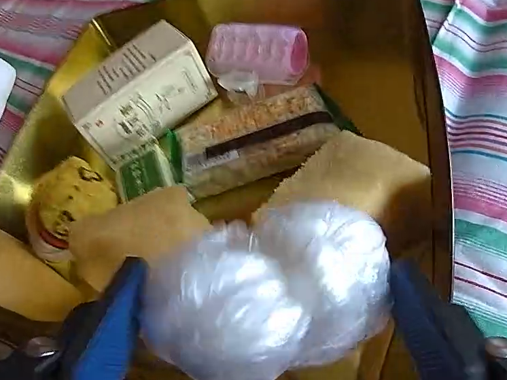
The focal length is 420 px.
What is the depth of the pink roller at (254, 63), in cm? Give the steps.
Physical size ≈ 7.2 cm
Endpoints: (206, 61), (308, 66)
Size in pixels = √((308 - 206)² + (66 - 61)²) = 102 px
Distance = focal length · physical size / size in pixels = 420 · 7.2 / 102 = 29.6 cm
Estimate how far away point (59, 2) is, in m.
0.52
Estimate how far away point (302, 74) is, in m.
0.29
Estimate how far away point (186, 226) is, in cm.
16.7
